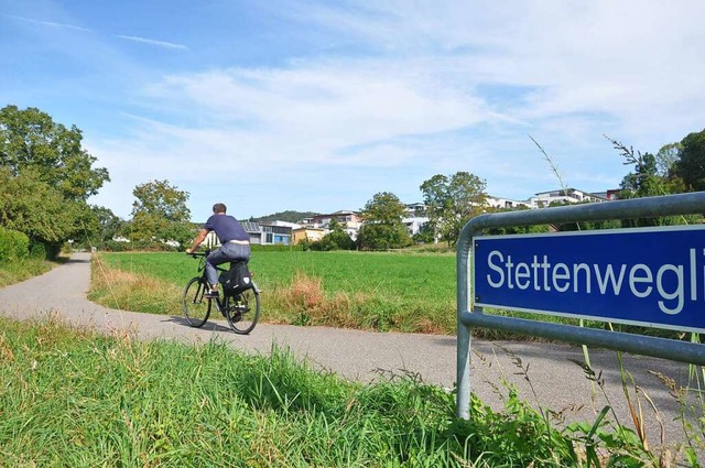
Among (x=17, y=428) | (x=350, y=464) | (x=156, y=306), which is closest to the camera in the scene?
(x=350, y=464)

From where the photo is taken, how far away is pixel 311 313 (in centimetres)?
919

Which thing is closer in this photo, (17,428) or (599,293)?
(599,293)

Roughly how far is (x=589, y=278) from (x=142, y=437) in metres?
2.31

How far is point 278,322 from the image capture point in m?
9.48

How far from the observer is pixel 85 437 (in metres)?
3.03

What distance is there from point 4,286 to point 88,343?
16.3 metres

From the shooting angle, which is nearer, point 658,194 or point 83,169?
point 658,194

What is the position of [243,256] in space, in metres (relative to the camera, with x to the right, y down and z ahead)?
(-1.68, 0.34, 8.82)

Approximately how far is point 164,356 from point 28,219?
3483 cm

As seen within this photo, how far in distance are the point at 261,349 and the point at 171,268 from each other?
1007 inches

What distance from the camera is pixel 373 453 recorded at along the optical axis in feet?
8.97

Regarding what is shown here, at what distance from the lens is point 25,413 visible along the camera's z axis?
3352 millimetres

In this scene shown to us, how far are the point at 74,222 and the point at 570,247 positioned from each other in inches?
1765

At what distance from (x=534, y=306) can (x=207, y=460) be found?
1.69 meters

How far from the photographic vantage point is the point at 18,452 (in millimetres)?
2941

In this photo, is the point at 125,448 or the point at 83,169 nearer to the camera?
the point at 125,448

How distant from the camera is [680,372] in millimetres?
5496

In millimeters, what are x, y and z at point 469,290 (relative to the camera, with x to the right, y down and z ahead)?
(564, 270, 2738)

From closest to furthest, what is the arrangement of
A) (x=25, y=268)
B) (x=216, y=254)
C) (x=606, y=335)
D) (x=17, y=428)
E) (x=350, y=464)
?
(x=606, y=335), (x=350, y=464), (x=17, y=428), (x=216, y=254), (x=25, y=268)

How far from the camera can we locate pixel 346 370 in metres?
5.68

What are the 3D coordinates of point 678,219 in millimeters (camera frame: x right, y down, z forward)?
(1435, -63, 2512)

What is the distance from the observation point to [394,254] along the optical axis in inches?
2872
